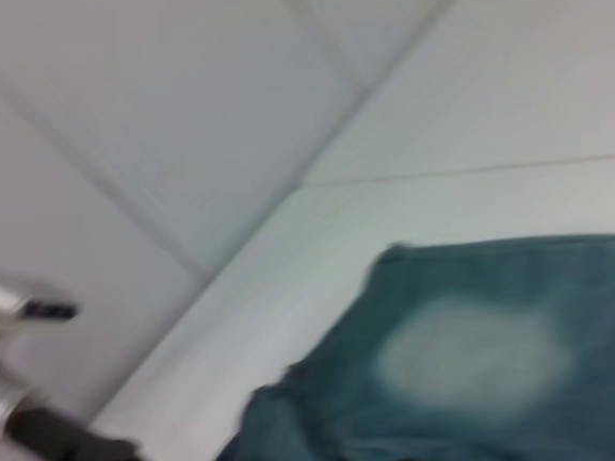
<question>quick q: the shorts seen at (468, 360) under 30 cm from the cam? Return a boolean.</question>
<answer>False</answer>
<question>Which one is more in the foreground, the spot at (528, 77) or the spot at (339, 159)?</question>
<answer>The spot at (528, 77)</answer>
<question>Does the spot at (610, 354) fall at a range of less than 57 cm from the camera? Return a boolean.</question>
<answer>True</answer>
<question>Can you tell if the spot at (160, 51) is closer to the camera than the spot at (443, 245)? Return a boolean.</question>
<answer>False</answer>
<question>The spot at (389, 28) from the shorts seen at (468, 360), distance (centimeters)?</question>
<answer>75 cm</answer>
<question>As seen in the photo, which lies farther from the camera: the spot at (389, 28) or the spot at (134, 88)?</question>
<answer>The spot at (389, 28)</answer>
<question>I need the actual distance from the spot at (443, 245) to the spot at (160, 51), not the on-screen one. Give it in centimeters.</question>
<answer>52 cm</answer>
